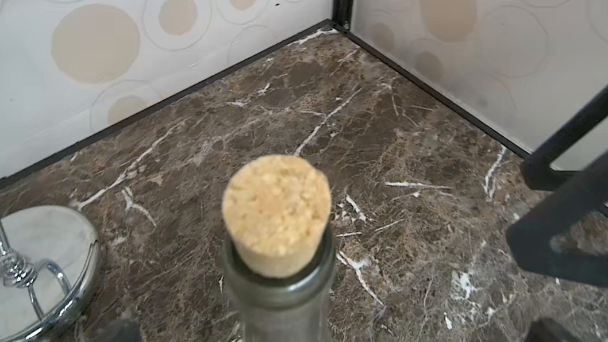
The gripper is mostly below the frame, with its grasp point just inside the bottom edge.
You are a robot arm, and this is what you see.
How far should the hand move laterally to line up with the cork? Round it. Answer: Just about 1cm left.
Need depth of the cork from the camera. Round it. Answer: Depth: 8cm.
